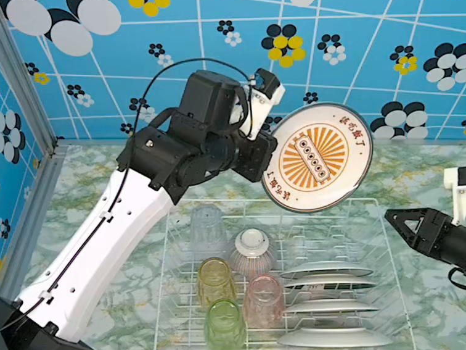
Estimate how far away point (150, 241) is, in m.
1.035
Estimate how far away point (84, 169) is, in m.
1.175
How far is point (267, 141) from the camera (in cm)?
62.1
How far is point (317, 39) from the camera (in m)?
1.037
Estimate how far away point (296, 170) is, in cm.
76.7
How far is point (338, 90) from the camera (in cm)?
115.2
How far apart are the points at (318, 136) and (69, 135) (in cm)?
78.6
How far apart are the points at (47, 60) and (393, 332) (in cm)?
97.4
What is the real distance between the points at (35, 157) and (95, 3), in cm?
47.1
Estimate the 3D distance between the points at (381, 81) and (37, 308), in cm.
96.0
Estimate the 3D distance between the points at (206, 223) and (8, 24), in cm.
62.1
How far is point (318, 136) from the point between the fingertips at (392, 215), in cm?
17.7
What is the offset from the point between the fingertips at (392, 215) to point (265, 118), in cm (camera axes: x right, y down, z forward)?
-21.5, -14.4, -11.1
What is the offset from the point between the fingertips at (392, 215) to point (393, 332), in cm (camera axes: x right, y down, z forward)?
5.6, 24.3, 15.9
